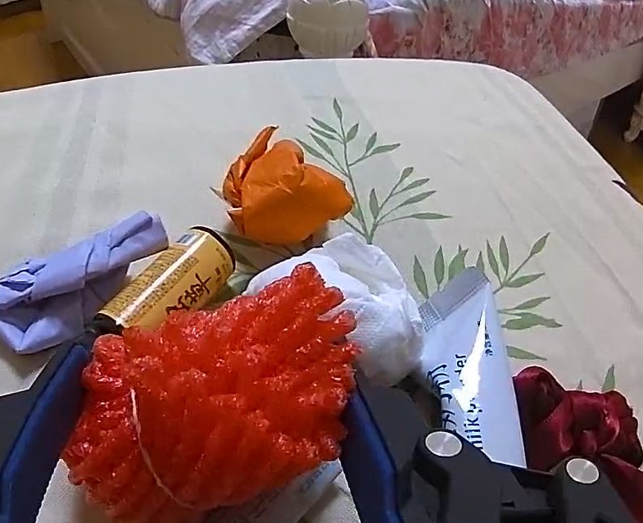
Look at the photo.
The point at [118, 450] vs the point at [192, 55], which is nearer the lens?
Answer: The point at [118, 450].
The purple wad closer than 300 millimetres to the lens? Yes or no?
Answer: Yes.
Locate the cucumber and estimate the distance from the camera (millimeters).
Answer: Cucumber not visible.
So how far is the white tube pack at pixel [481, 378] from the point at [283, 93]?
Answer: 223 millimetres.
